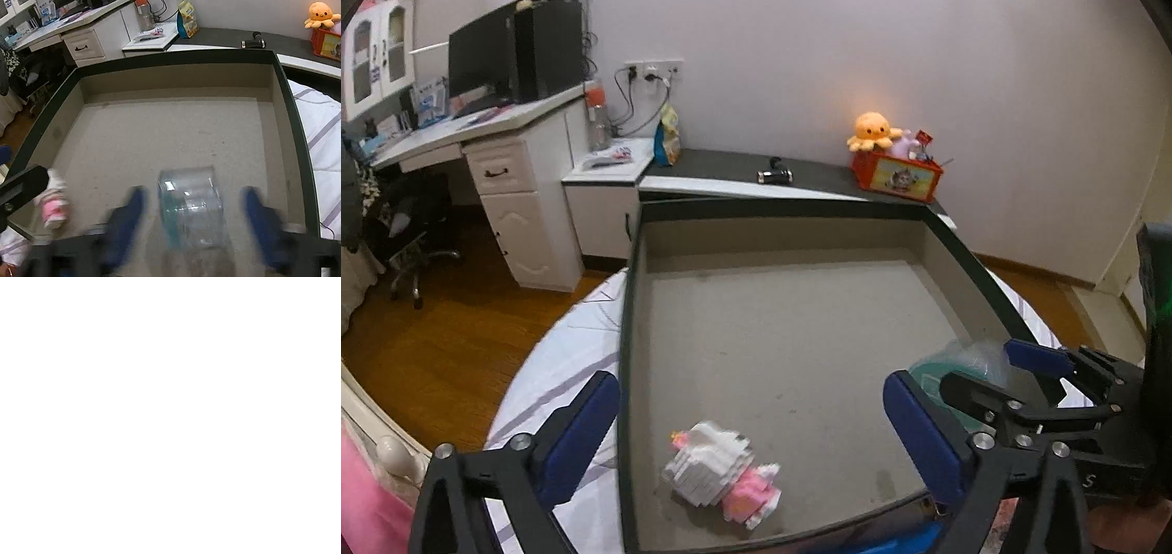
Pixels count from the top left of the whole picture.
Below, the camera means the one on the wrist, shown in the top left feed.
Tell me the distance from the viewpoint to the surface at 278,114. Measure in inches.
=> 7.2 inches
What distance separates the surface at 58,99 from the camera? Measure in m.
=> 0.243 meters
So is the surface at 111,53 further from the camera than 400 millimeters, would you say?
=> yes
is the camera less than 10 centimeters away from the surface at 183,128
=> no
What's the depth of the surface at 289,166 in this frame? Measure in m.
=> 0.139 meters
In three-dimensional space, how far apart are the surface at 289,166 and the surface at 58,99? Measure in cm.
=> 28.3 centimeters
